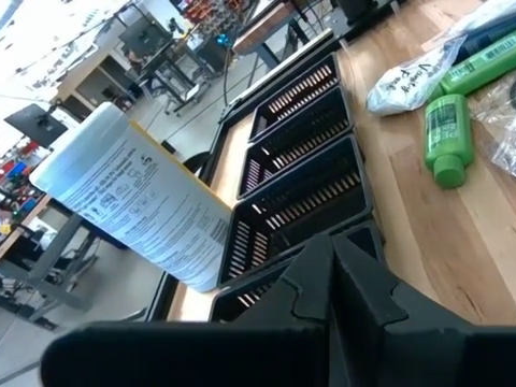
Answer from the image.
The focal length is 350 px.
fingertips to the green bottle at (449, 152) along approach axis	178 millimeters
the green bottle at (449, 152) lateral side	right
